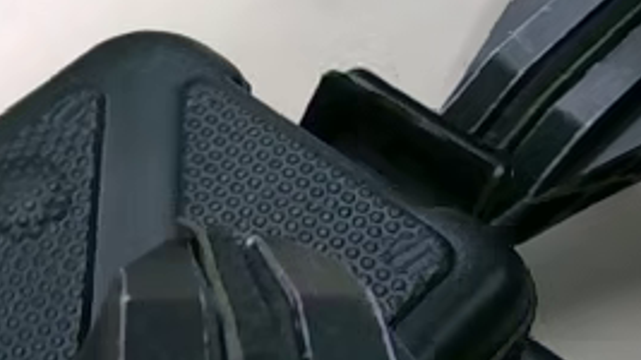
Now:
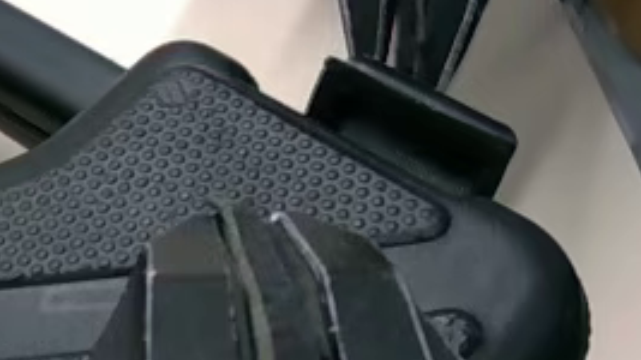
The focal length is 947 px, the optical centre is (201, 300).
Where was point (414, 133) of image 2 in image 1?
moved
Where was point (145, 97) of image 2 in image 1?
moved
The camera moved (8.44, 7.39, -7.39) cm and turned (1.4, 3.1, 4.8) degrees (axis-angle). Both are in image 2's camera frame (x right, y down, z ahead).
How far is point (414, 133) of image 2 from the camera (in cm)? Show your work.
In image 1: it moved, so can't triangulate
Depth by eye: about 13.1 cm
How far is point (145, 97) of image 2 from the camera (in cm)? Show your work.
In image 1: it moved, so can't triangulate
Depth by eye: about 12.8 cm
